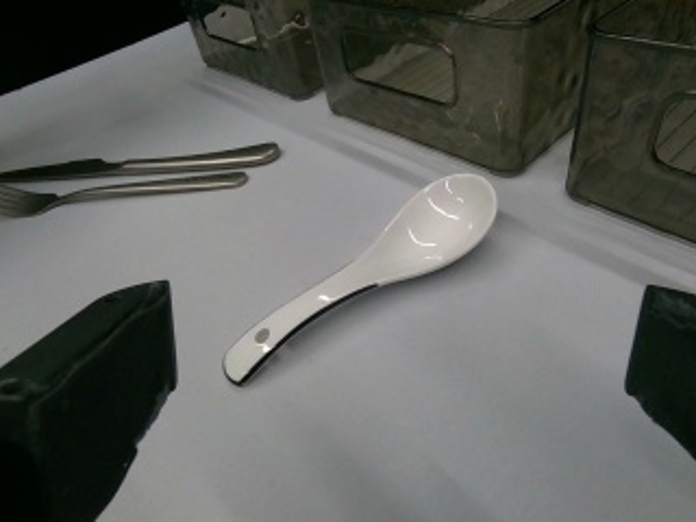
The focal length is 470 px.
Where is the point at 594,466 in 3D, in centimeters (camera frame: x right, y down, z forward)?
(7.3, 6.0, 13.7)

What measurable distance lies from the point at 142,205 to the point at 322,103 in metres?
0.142

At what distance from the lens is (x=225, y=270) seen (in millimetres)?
231

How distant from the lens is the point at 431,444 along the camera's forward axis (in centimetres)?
15.1

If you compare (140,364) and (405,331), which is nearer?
(140,364)

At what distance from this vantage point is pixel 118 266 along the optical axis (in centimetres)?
24.9

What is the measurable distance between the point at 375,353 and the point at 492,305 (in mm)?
50

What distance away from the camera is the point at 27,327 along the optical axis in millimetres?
229

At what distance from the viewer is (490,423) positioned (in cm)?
15.3

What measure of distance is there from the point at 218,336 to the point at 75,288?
0.318 ft

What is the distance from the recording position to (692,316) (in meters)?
0.069

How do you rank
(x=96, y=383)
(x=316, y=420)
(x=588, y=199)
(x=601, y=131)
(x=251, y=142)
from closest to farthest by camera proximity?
(x=96, y=383) → (x=316, y=420) → (x=601, y=131) → (x=588, y=199) → (x=251, y=142)

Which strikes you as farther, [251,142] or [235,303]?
[251,142]

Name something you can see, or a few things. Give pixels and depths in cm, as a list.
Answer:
- white worktop (501, 414): 15.4 cm
- white ceramic soup spoon (381, 262): 20.4 cm

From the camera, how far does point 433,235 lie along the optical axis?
21.0 cm

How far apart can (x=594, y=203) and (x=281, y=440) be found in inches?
6.68

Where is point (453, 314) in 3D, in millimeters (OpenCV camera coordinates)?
(42, 21, 186)

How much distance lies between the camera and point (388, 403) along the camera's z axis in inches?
6.47
